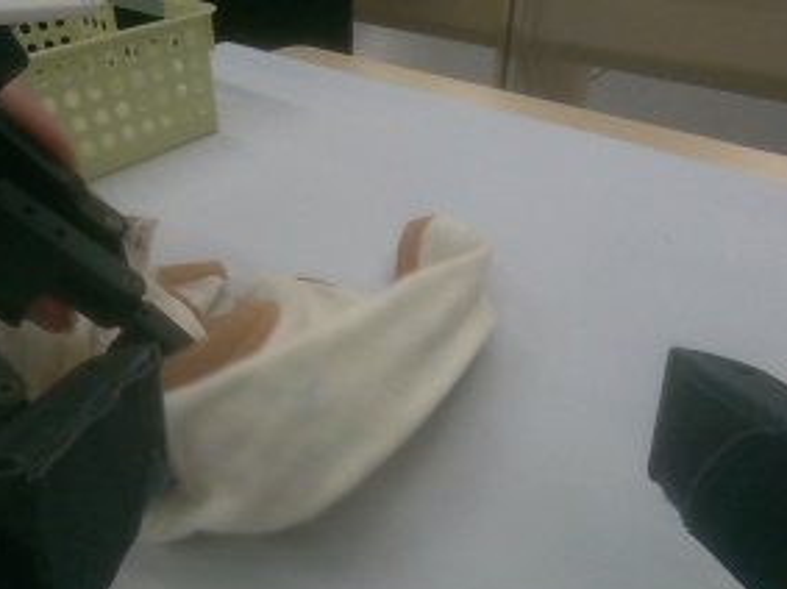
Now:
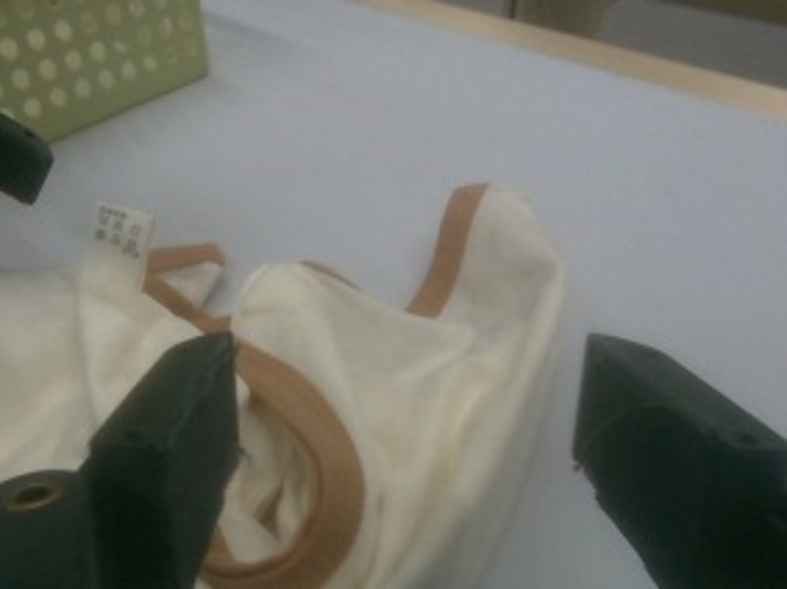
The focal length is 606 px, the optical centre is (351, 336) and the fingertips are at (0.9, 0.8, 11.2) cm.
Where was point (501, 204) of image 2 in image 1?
[443, 227]
